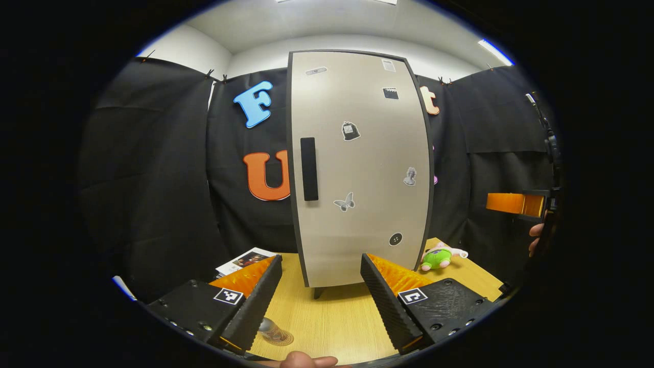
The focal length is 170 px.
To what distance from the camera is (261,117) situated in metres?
0.844

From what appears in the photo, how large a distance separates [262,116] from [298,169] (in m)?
0.698

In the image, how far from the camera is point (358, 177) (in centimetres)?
38.0

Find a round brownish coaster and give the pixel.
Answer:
(280, 337)

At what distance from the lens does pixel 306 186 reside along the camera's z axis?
1.230ft

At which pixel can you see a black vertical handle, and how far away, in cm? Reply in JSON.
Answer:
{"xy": [309, 168], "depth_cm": 37.0}

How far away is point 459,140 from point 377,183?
1.007 metres

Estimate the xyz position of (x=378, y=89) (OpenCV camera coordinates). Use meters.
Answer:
(0.148, -0.292, 0.354)

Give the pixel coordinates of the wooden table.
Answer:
(332, 317)

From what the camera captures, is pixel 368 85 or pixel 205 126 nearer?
pixel 368 85

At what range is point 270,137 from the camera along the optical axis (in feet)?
2.798

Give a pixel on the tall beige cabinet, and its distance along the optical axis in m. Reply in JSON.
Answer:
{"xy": [357, 168], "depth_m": 0.378}

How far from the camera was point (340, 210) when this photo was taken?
0.389 m

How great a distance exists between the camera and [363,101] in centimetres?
35.8

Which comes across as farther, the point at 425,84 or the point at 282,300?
the point at 425,84

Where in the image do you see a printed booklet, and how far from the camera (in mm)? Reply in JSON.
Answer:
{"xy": [246, 259], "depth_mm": 581}

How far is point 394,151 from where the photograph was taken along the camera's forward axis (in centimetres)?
37.5

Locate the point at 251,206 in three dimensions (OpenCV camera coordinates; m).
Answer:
(-0.413, 0.144, 0.863)

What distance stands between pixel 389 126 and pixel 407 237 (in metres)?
0.348

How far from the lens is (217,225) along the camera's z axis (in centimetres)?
82.4

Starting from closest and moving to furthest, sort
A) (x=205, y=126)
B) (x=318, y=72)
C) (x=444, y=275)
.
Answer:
(x=318, y=72), (x=444, y=275), (x=205, y=126)

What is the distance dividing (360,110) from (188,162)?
0.903 metres
